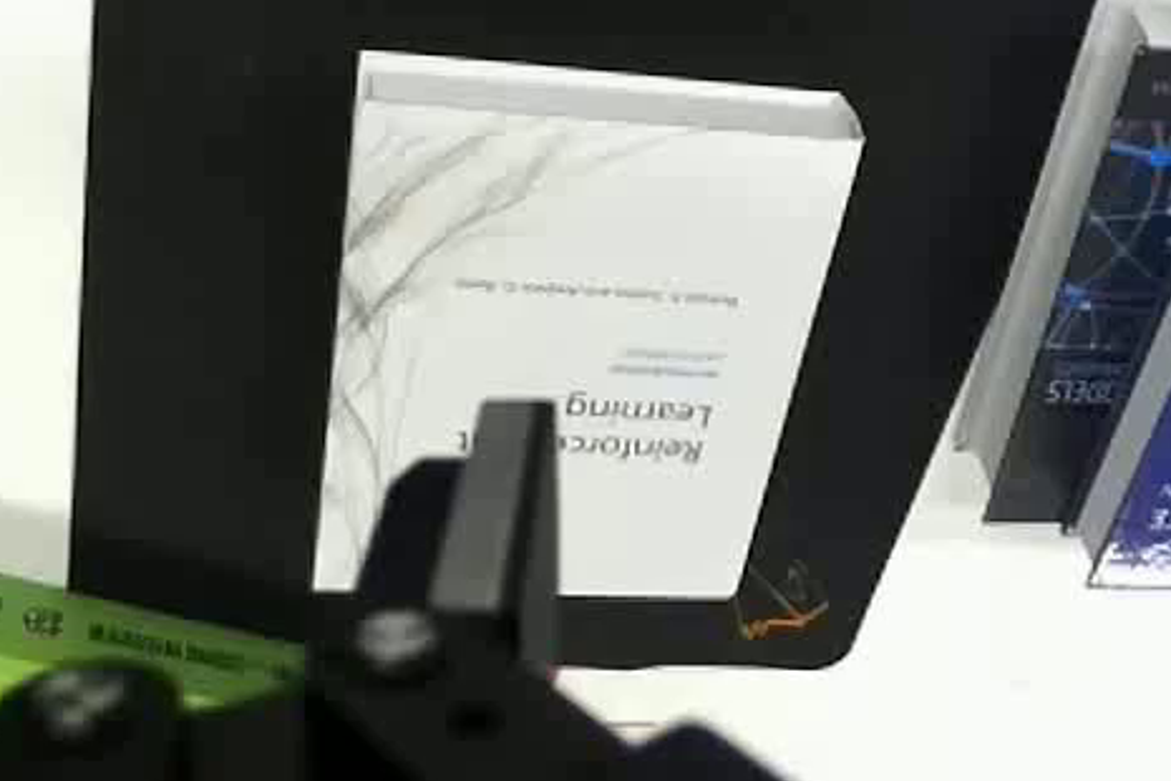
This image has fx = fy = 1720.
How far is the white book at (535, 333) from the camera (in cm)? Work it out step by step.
Physical span ≈ 18.1 cm
Opposite edges: (338, 315), (802, 358)
Apparent span = √((802 − 338)² + (358 − 315)²) = 466 px
Depth = focal length × physical span ÷ apparent span = 1720 × 18.1 ÷ 466 = 66.8 cm
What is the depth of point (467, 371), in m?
0.67
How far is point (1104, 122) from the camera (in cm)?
65.0
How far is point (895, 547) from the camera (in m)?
0.81
